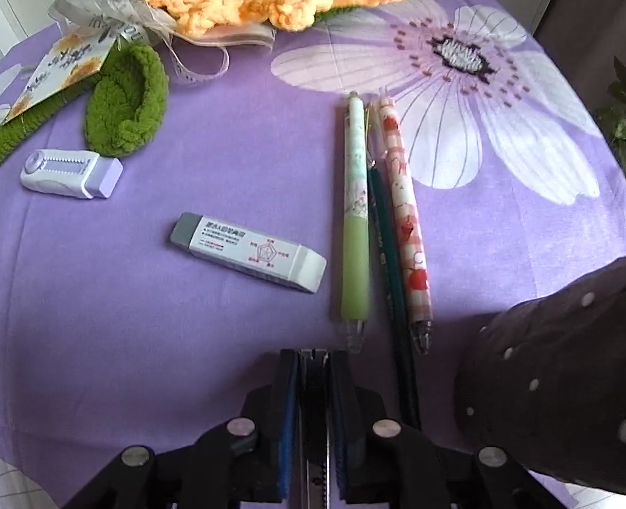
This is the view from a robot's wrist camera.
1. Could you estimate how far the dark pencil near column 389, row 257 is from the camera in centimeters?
13.9 cm.
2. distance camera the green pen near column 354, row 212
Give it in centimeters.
14.3 cm, roughly.
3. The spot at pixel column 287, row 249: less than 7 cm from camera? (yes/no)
no
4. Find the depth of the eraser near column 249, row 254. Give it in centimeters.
Around 13.3 cm.
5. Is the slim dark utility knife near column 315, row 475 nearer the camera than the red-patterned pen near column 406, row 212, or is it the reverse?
That would be the slim dark utility knife.
